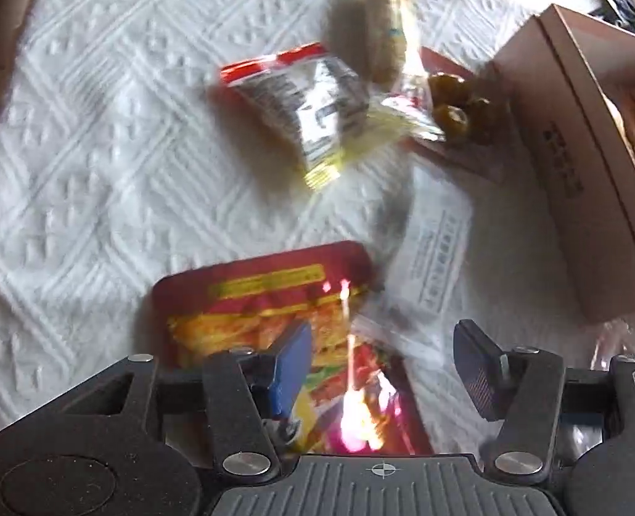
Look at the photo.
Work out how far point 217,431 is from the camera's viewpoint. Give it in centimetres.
7.4 centimetres

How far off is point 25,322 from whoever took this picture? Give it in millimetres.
162 millimetres

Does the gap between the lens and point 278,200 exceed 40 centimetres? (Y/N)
N

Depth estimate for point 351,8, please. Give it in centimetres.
26.6 centimetres

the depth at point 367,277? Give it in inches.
8.4 inches

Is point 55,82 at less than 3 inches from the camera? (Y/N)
N

